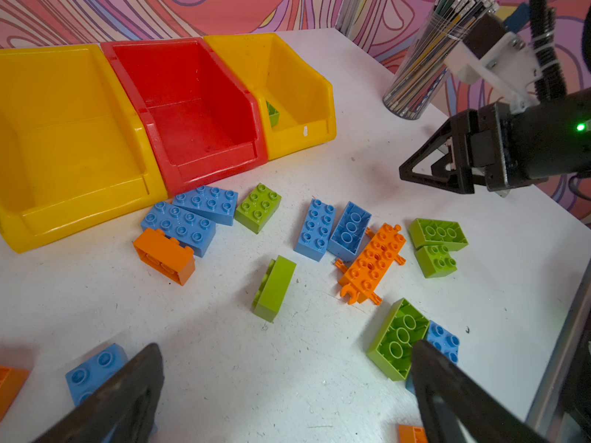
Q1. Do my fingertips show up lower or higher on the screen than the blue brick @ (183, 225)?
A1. Lower.

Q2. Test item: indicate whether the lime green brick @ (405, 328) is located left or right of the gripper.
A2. right

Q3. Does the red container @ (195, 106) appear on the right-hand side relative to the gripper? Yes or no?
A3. No.

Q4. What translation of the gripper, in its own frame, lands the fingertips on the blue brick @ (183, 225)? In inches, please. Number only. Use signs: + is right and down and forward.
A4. -3.8, 1.1, 5.9

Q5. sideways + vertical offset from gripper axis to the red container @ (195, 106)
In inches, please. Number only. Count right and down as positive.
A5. -5.0, -2.3

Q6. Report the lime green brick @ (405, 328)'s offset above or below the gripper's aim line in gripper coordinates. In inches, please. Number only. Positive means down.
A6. 4.3

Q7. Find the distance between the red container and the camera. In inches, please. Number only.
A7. 14.6

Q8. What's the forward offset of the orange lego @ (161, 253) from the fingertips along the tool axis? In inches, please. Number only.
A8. 4.6

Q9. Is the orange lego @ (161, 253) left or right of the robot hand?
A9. left

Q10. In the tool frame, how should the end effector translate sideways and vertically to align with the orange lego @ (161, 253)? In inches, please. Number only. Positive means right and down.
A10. -4.1, 1.4

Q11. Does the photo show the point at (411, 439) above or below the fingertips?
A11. Below.

